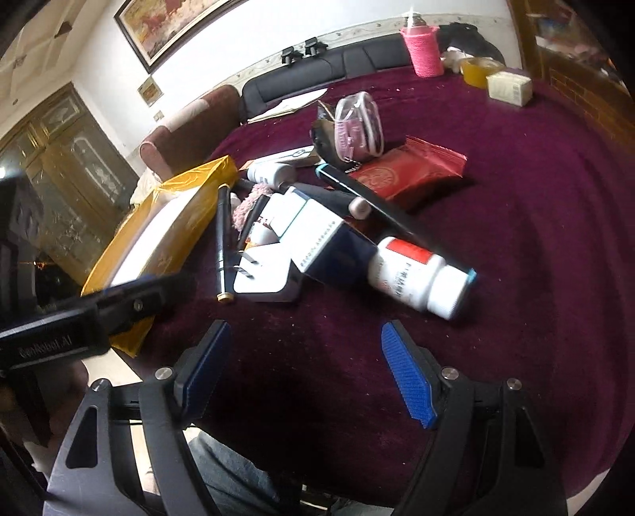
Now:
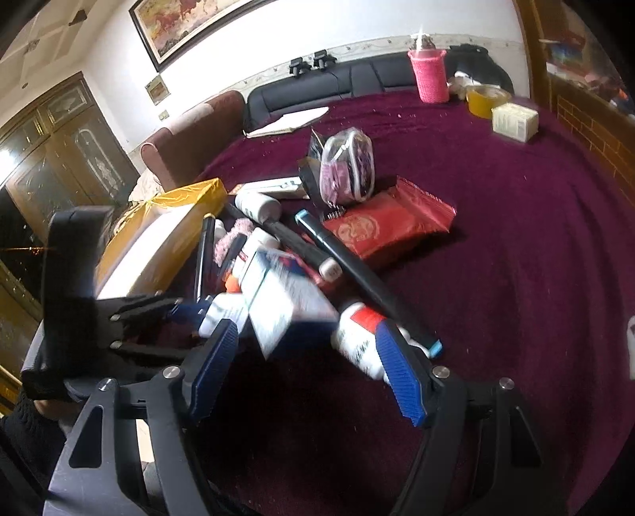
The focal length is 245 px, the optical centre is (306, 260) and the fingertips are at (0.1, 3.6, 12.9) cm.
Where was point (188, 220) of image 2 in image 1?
[199, 197]
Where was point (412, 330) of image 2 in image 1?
[449, 257]
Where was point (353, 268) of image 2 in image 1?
[380, 207]
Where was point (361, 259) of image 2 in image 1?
[386, 201]
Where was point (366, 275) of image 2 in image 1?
[394, 212]
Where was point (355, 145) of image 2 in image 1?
[365, 105]
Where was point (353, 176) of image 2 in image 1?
[367, 132]
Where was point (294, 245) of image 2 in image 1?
[317, 195]
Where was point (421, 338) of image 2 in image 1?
[456, 265]
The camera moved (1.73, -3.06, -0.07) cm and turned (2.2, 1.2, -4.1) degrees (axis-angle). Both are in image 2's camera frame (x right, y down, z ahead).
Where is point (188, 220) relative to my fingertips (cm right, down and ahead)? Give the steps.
In image 1: (199, 197)
Lens distortion: too large to triangulate
Estimated depth ≈ 28.5 cm
Right of the camera ≈ -15.1 cm
Down from the camera ≈ -5.1 cm
From the fingertips = (right, down, depth) − fingertips = (-15.1, -5.1, 28.5) − (0.1, 3.6, 12.9) = (-15.2, -8.7, 15.6) cm
Would closing now pinch that exact spot? no
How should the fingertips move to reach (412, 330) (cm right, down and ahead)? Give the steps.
In image 1: (449, 257)
Lens distortion: too large to triangulate
Estimated depth ≈ 12.6 cm
Right of the camera ≈ 6.1 cm
Down from the camera ≈ 4.0 cm
From the fingertips = (right, down, depth) − fingertips = (6.1, 4.0, 12.6) − (0.1, 3.6, 12.9) = (6.0, 0.4, -0.3) cm
Would closing now pinch that exact spot? no
